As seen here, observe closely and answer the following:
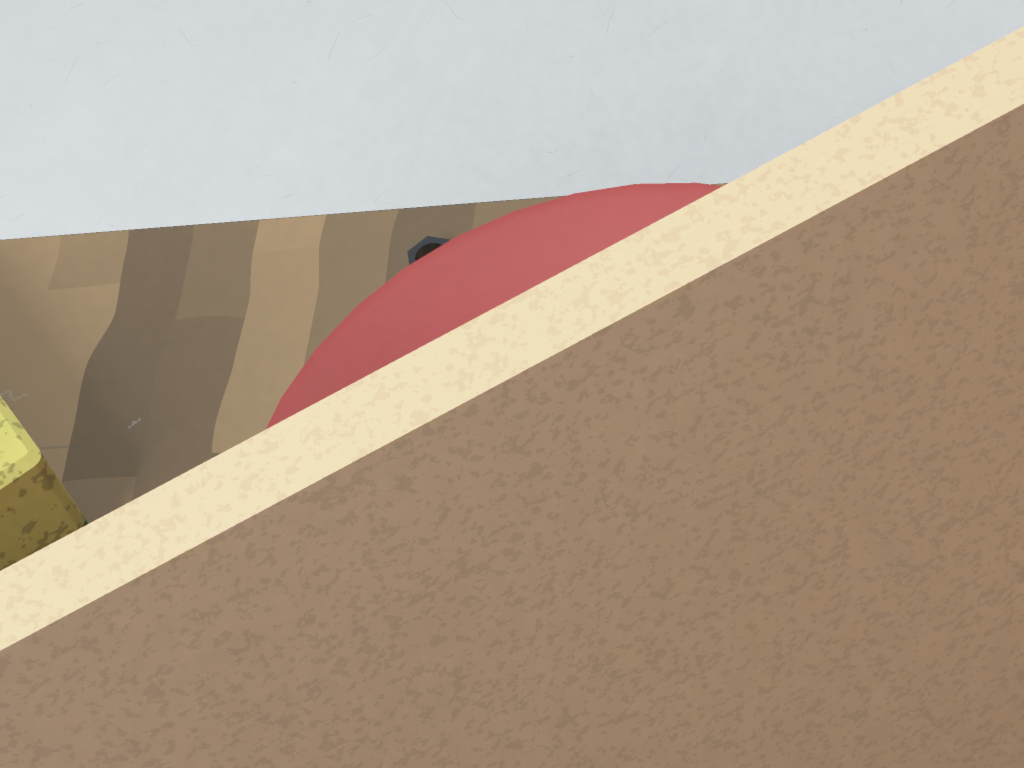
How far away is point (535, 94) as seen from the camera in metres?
1.71

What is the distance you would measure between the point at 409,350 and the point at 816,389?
264 mm

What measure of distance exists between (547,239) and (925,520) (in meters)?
0.24

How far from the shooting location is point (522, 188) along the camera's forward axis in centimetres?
166.6

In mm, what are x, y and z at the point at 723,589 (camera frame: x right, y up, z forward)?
(26, -25, 360)

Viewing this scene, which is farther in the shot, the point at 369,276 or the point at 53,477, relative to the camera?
the point at 369,276

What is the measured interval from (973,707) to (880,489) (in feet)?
0.19

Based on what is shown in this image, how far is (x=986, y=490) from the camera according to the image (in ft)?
1.21

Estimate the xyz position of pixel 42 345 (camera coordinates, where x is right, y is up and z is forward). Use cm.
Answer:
(-10.3, 0.8, 64.6)

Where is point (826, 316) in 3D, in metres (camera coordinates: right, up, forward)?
(0.036, 0.008, 0.333)

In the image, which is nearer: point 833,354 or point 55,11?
point 833,354

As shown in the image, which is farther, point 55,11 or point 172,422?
point 55,11

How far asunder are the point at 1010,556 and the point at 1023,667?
0.03 metres

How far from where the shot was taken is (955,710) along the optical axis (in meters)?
0.40

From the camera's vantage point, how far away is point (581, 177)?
165.9cm

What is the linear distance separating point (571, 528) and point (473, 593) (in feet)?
0.04

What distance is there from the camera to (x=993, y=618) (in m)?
0.39

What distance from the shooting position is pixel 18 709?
321 millimetres

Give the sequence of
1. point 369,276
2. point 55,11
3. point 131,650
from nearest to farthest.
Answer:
point 131,650 < point 369,276 < point 55,11

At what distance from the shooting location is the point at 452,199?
65.97 inches

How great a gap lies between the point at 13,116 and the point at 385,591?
1522mm

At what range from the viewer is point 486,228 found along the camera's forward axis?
60.6 cm

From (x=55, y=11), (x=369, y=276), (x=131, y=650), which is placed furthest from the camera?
(x=55, y=11)
